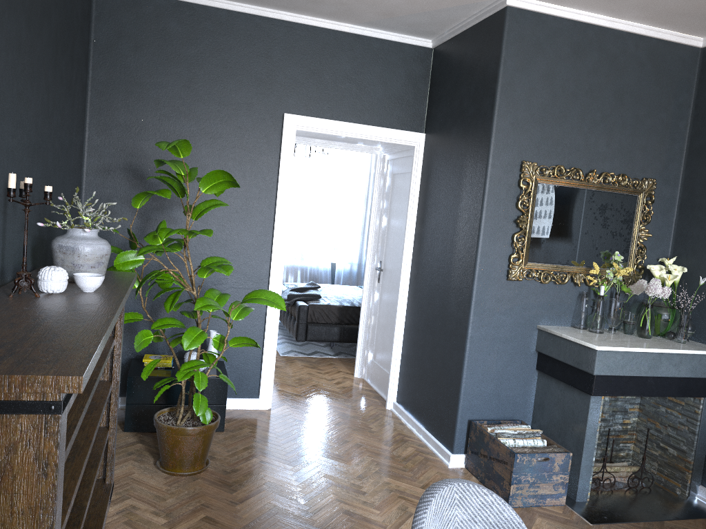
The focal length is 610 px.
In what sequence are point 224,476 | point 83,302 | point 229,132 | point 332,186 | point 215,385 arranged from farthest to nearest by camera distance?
point 332,186, point 229,132, point 215,385, point 224,476, point 83,302

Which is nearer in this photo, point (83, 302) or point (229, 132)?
point (83, 302)

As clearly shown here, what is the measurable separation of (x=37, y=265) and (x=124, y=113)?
1638mm

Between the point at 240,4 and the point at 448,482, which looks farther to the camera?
the point at 240,4

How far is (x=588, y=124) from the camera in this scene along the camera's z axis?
401cm

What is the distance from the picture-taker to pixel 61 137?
341 centimetres

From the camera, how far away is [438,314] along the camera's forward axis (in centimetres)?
441

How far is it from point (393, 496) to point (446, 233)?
1.84 metres

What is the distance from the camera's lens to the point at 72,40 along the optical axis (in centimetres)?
355

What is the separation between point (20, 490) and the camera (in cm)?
137

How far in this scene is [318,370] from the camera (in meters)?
6.12

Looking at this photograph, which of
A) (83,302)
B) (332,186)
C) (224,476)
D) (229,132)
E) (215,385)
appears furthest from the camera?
(332,186)

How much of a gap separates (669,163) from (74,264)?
3810 millimetres

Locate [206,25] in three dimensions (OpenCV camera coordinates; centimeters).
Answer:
(-104, -178, 435)

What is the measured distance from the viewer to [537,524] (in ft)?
11.0

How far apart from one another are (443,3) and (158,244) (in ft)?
7.84

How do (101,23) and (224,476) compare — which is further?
(101,23)

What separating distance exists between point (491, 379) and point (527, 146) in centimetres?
154

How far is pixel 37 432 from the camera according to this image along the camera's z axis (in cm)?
136

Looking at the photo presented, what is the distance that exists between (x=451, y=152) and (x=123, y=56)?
239 centimetres

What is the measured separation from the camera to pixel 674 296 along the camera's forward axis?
406 centimetres

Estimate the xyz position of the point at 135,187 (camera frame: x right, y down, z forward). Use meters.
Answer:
(-1.55, -0.62, 4.35)

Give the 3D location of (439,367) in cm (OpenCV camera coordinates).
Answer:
(61, 66, 432)
